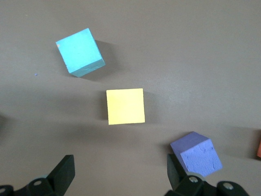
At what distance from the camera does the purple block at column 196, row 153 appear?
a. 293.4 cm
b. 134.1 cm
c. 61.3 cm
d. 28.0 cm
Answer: d
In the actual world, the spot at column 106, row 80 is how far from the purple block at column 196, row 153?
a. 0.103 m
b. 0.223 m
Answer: b
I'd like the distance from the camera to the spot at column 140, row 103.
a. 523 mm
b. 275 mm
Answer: b
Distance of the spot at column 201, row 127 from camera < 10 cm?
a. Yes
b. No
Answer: b
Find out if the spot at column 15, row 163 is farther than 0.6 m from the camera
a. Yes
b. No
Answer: b
